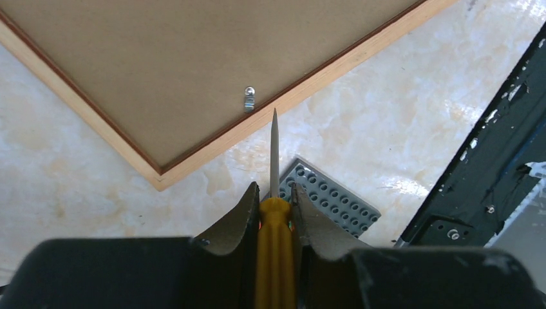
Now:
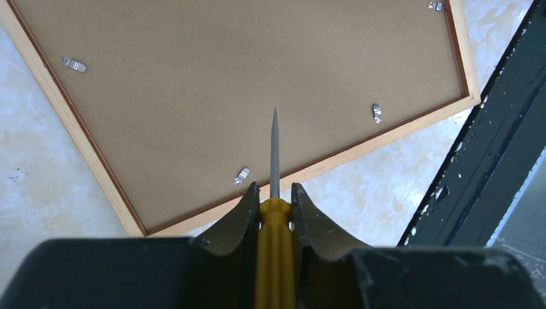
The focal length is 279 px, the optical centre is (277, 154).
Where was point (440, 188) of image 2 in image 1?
[517, 86]
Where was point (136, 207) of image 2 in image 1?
[137, 144]
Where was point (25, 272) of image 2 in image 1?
on the gripper
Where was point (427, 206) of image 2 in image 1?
[495, 112]
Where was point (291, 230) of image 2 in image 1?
moved
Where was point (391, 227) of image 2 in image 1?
[446, 141]
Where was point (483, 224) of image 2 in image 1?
out of view
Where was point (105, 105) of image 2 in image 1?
[61, 14]
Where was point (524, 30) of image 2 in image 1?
out of view
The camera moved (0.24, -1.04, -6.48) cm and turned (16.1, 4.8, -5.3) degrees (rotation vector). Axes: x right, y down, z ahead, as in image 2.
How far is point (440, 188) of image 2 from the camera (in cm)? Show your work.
Match in image 1: (517, 86)
Lens distortion: small
Without the rotation = (517, 86) rotated by (-16.1, -4.8, 5.3) degrees = (477, 187)
Disparity in x = 477 - 440 = 37 px
Pixels from centre = 477 - 277 = 200 px
Depth = (focal length * move right - pixels from centre * move ahead) / disparity = (279 * 0.24 - 200 * (-6.48)) / 37 = (66.96 - (-1296)) / 37 = 1362.96 / 37 = 36.8 cm
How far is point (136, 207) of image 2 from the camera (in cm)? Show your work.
Match in image 1: (137, 144)
Lens distortion: small
Without the rotation = (137, 144) rotated by (-16.1, -4.8, 5.3) degrees = (100, 210)
Disparity in x = 100 - 136 = -36 px
Pixels from centre = 100 - 277 = -177 px
Depth = (focal length * move right - pixels from centre * move ahead) / disparity = (279 * 0.24 - (-177) * (-6.48)) / (-36) = (66.96 - 1146.96) / (-36) = -1080 / (-36) = 30.0 cm
